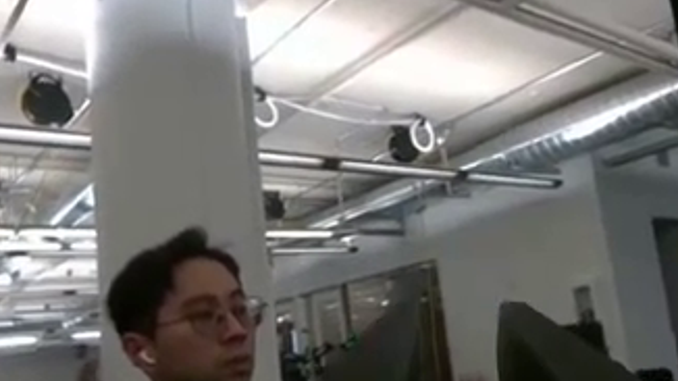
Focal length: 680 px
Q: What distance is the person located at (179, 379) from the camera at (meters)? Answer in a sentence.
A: It's 0.92 metres away.
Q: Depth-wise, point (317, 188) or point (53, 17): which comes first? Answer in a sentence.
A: The closer one is point (53, 17).
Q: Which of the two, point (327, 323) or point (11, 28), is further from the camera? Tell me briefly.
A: Farther: point (327, 323)
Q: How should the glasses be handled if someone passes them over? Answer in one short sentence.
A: Hold them gently by the frame and avoid touching the lenses.
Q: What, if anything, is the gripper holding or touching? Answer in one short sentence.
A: The gripper doesn't appear to be holding or touching anything.
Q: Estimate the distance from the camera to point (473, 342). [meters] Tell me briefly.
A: Estimated at 5.60 metres.
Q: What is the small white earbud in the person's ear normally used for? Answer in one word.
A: Listening
